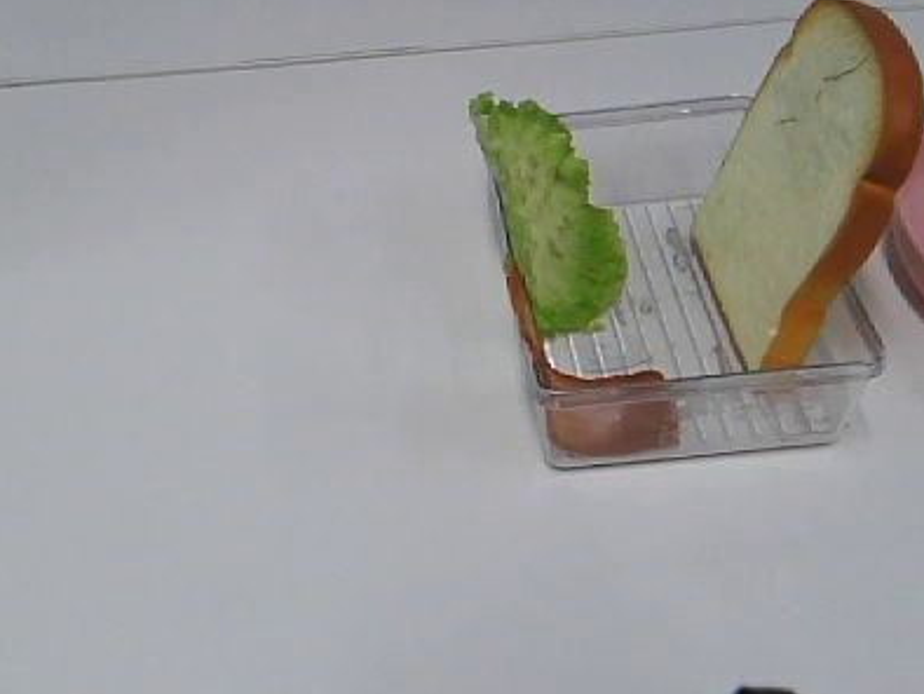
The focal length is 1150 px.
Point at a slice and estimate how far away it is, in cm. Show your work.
Position in the image: (798, 202)
Edge pixels: (734, 335), (891, 21)
Span in the image = sqrt((891 - 734)^2 + (335 - 21)^2) = 351 px
Actual span: about 13.6 cm
Distance = focal length * actual span / span in the image = 1150 * 13.6 / 351 = 44.6 cm
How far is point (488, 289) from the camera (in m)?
0.55
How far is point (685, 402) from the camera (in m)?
0.45
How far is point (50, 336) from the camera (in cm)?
54.4
